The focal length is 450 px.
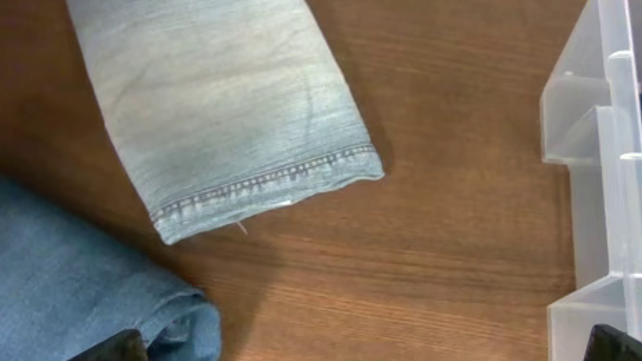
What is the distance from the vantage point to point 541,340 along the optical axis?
0.276m

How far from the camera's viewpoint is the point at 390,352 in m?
0.285

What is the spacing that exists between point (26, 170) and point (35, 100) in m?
0.060

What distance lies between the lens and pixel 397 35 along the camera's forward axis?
0.366m

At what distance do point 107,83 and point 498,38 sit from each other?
293mm

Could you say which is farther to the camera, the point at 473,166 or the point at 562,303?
the point at 473,166

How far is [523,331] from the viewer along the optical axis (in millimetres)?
279

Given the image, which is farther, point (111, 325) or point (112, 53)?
point (112, 53)

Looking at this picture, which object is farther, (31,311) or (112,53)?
(112,53)

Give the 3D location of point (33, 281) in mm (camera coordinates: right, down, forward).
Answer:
(-159, 57, 266)

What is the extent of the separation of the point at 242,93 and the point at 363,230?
0.124 metres

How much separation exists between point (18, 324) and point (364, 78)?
0.889 feet

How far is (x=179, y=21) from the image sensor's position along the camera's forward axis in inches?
12.90

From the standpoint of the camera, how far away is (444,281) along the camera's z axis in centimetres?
29.6

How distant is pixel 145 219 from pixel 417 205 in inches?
7.62

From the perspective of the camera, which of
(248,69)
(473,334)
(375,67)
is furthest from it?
(375,67)

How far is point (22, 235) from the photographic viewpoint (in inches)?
11.05

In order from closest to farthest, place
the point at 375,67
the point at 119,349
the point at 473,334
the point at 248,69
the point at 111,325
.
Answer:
1. the point at 119,349
2. the point at 111,325
3. the point at 473,334
4. the point at 248,69
5. the point at 375,67

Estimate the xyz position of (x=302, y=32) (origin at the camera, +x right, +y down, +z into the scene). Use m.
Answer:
(-0.013, -0.109, 0.338)

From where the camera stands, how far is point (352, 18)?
14.79 inches

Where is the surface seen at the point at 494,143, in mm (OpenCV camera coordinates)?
(130, -28, 325)

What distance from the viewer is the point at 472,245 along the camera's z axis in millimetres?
302

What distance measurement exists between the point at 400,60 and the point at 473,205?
0.430ft
